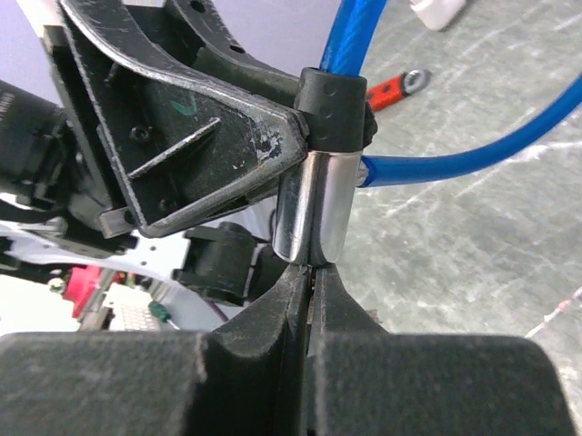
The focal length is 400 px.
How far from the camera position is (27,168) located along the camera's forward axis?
0.705 ft

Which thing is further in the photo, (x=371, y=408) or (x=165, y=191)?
(x=165, y=191)

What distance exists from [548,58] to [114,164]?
15.11 inches

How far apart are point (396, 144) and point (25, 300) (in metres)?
2.085

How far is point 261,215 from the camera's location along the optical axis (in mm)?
650

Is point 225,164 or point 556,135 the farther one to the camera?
point 556,135

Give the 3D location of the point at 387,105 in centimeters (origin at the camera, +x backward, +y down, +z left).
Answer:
(-50.7, -14.7, -12.7)

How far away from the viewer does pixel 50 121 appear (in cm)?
22.1

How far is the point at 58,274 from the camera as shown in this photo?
133.8cm

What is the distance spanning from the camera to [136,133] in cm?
16.0

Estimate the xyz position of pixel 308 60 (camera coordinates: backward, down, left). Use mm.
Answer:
(-649, -261, -30)

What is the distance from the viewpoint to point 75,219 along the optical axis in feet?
0.877

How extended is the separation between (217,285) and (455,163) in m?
0.324

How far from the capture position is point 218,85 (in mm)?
127

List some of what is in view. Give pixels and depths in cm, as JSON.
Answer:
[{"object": "chrome cylinder", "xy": [316, 213], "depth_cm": 11.9}]

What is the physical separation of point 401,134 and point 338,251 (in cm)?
38.0

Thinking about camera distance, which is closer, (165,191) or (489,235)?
(165,191)

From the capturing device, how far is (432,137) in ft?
1.402
